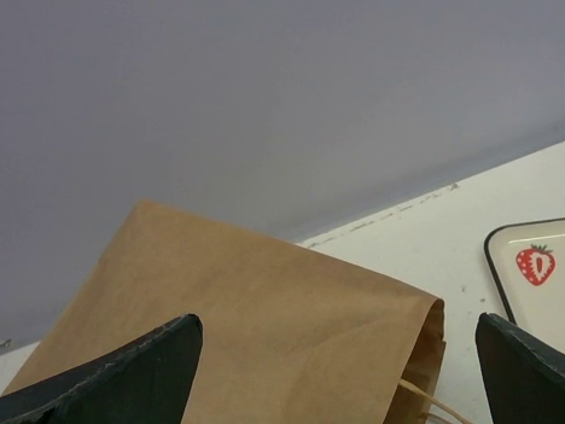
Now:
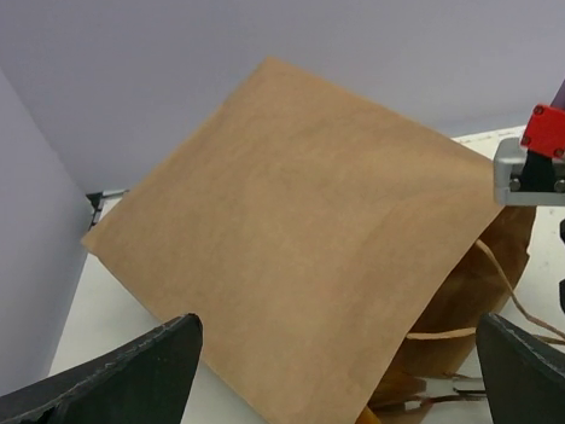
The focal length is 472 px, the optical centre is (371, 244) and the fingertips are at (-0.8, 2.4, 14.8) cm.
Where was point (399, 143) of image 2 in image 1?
[299, 283]
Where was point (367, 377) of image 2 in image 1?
out of view
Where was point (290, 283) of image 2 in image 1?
out of view
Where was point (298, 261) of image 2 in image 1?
out of view
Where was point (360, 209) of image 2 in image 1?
[275, 365]
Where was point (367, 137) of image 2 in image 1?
[265, 281]
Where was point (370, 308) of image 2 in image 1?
out of view
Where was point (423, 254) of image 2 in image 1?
[350, 406]
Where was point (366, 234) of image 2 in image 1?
[288, 392]
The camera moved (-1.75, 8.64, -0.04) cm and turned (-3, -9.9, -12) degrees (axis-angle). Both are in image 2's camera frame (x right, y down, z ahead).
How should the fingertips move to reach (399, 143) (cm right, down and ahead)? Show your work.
Match in image 1: (299, 283)
Lens distortion: small
With the camera's turn undone = (299, 283) rotated by (3, 9.9, 12) degrees = (377, 251)
Shift in y = 251 − 143 = 108 px
Pixels from centre = 251 − 244 = 7 px
Depth = (focal length × move down − pixels from centre × move ahead) / shift = (472 × 8.64 − 7 × (-0.04)) / 108 = (4078.08 − (-0.28)) / 108 = 4078.36 / 108 = 37.8 cm
Right of the camera = (x − centre x) × depth / focal length = (399 − 371) × 37.8 / 472 = 2.2 cm
Down from the camera = (y − centre y) × depth / focal length = (143 − 244) × 37.8 / 472 = -8.1 cm
Offset = (right, down, depth) − fingertips = (2.2, -8.1, 37.8) − (-0.8, 2.4, 14.8) = (3.0, -10.5, 23.0) cm
If I closed now, would that point be between the fingertips? no
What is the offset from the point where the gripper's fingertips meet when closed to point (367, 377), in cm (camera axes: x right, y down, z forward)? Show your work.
Match in image 1: out of view, so can't triangulate
Estimated depth ≈ 27.8 cm
Right of the camera = (x − centre x) × depth / focal length = (367 − 371) × 27.8 / 472 = -0.2 cm
Down from the camera = (y − centre y) × depth / focal length = (377 − 244) × 27.8 / 472 = 7.8 cm
Offset = (right, down, depth) − fingertips = (-0.2, 7.8, 27.8) − (-0.8, 2.4, 14.8) = (0.6, 5.4, 13.0) cm
If I closed now, would that point be between the fingertips? no
